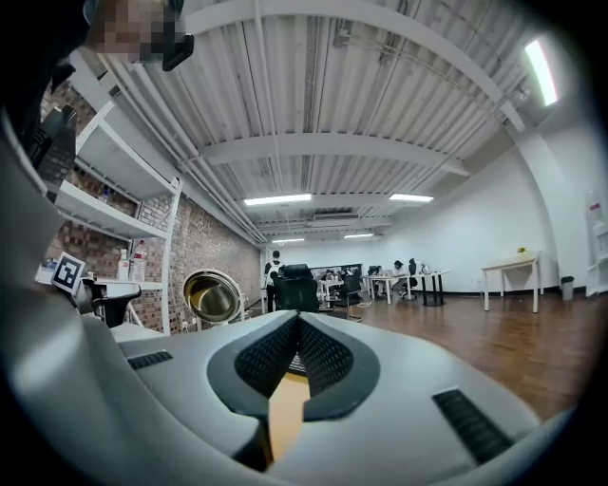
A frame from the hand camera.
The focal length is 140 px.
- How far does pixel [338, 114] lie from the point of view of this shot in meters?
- roughly 1.43 meters
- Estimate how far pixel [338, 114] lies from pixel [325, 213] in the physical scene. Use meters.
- roughly 2.91 meters
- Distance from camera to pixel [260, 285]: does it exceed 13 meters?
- no
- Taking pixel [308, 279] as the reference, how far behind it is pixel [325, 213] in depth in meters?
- roughly 2.43 meters
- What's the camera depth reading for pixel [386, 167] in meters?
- roughly 2.36 meters
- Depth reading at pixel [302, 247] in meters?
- roughly 4.85 meters
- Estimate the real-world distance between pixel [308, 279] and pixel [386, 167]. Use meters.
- roughly 2.53 meters
